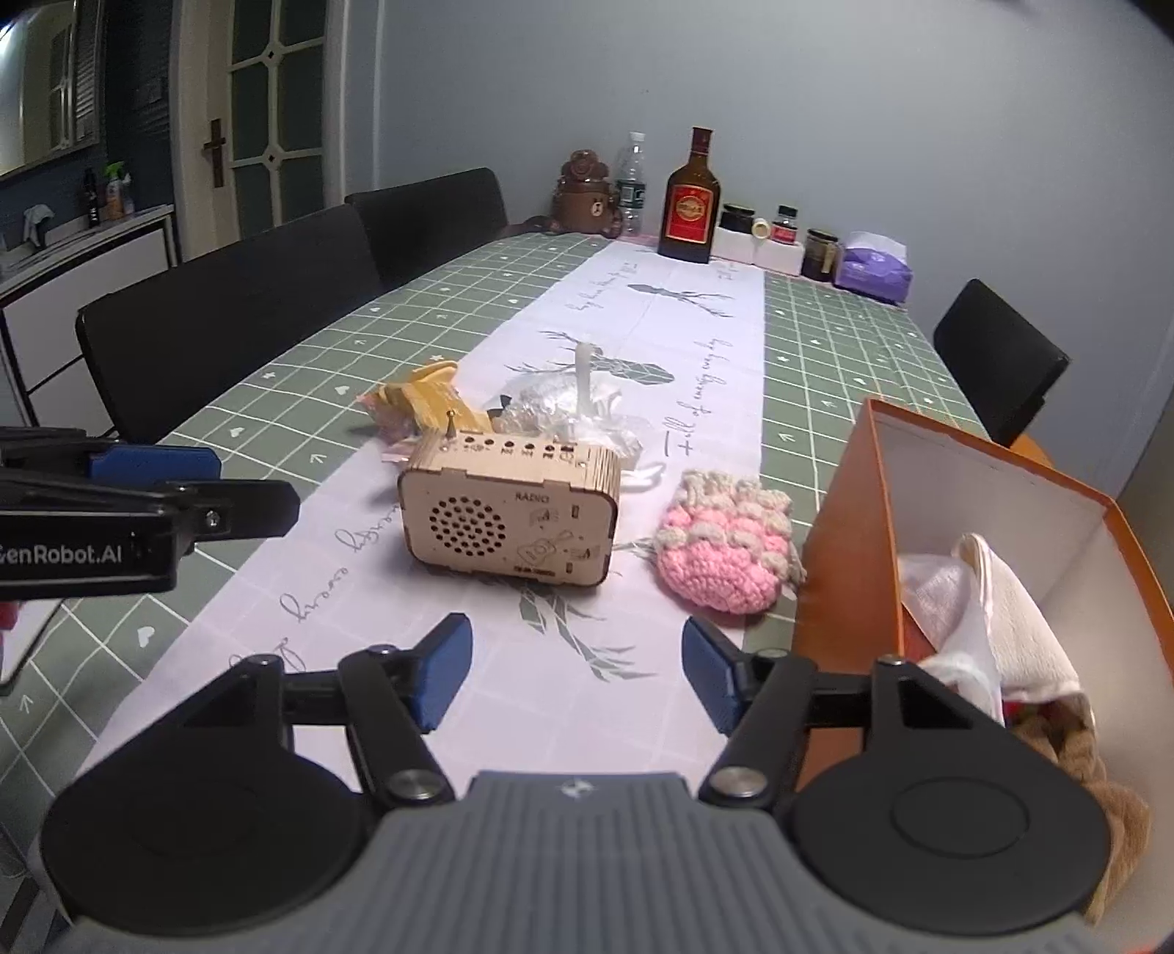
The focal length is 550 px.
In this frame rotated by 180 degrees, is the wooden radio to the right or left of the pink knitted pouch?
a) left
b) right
b)

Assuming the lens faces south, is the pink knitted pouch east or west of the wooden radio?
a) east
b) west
b)

